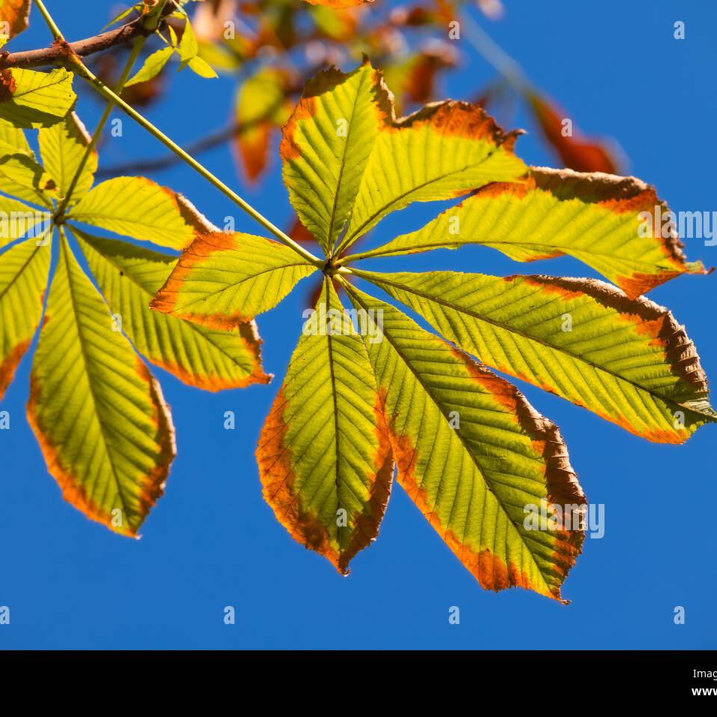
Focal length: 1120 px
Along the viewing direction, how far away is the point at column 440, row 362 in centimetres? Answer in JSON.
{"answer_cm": 42.2}

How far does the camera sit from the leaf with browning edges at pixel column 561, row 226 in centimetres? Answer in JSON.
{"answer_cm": 40.2}

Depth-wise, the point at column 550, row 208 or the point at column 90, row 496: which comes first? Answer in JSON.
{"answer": "point at column 550, row 208"}

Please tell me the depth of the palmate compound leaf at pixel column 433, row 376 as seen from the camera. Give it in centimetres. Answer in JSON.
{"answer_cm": 42.2}

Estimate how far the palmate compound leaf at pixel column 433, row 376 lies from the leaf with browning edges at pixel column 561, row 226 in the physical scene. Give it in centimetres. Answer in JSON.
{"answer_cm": 7.3}

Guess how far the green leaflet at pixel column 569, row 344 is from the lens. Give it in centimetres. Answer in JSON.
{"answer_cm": 40.9}

